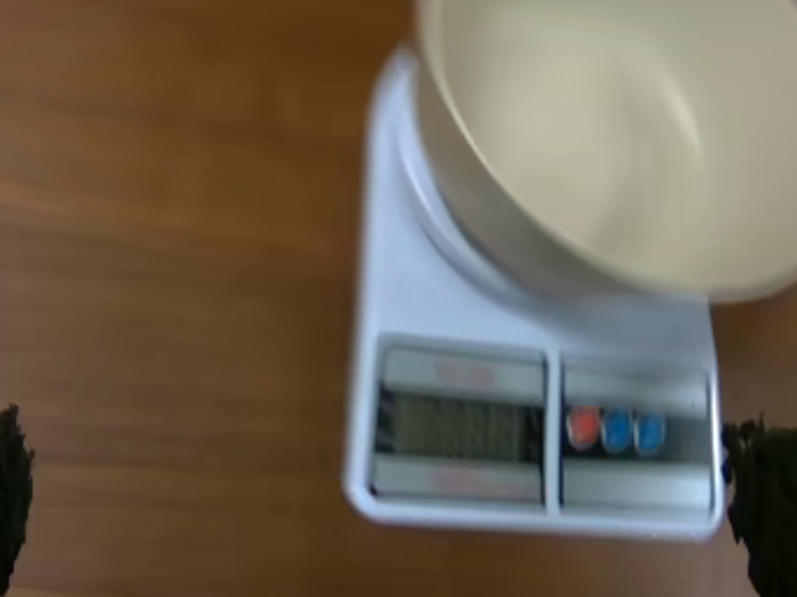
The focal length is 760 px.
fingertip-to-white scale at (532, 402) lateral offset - 0.05 metres right
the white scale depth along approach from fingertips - 0.15 metres
